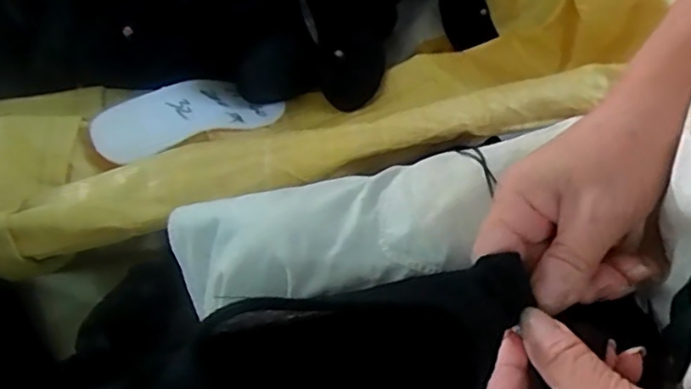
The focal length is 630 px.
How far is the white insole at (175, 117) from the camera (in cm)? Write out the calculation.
Endpoints: (99, 153), (284, 102)
Actual size ≈ 24.7 cm
Size in pixels = √((284 - 99)² + (153 - 102)²) = 192 px
Depth = focal length · actual size / size in pixels = 630 · 24.7 / 192 = 81.0 cm
